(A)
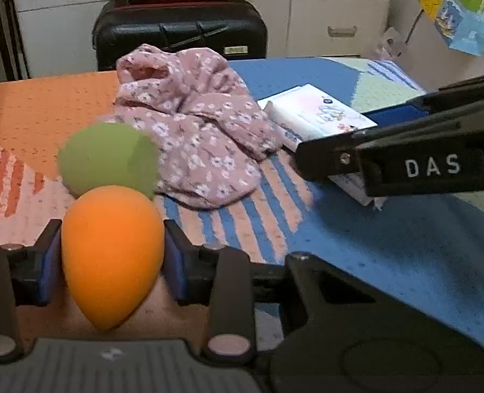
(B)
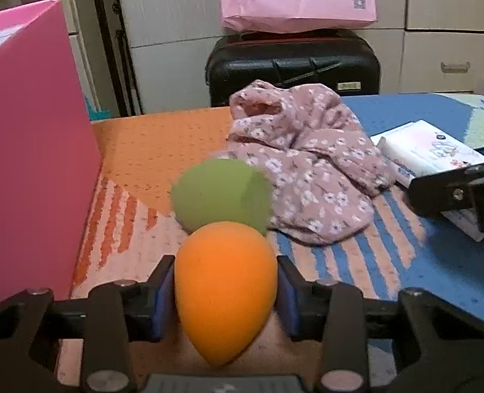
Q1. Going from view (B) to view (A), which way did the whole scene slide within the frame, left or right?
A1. left

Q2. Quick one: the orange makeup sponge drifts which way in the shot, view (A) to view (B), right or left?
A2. right

